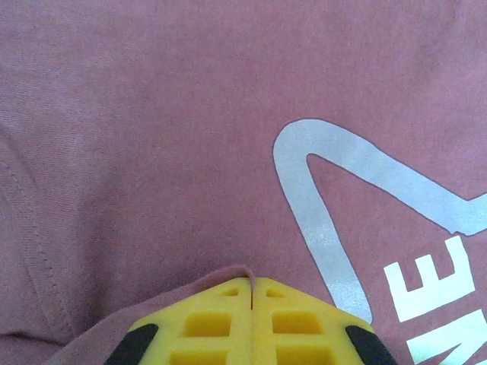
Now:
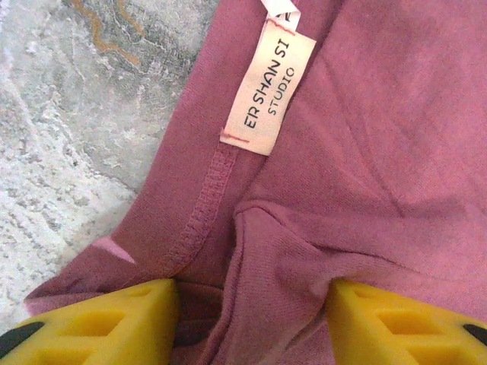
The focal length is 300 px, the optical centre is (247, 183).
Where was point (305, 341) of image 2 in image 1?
out of view
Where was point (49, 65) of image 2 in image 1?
out of view
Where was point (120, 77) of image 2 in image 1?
out of view
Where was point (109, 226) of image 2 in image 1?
out of view
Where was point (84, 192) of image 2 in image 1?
out of view
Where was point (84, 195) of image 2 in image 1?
out of view
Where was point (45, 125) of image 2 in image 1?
out of view
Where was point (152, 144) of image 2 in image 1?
out of view
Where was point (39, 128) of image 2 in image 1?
out of view
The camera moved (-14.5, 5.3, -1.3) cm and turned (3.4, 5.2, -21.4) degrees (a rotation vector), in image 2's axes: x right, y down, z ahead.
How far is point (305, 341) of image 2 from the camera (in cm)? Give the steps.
Match in image 1: out of view, so can't triangulate
Estimated depth ~ 9.7 cm
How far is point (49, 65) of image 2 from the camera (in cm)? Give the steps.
Match in image 1: out of view, so can't triangulate
Estimated depth ~ 8.5 cm
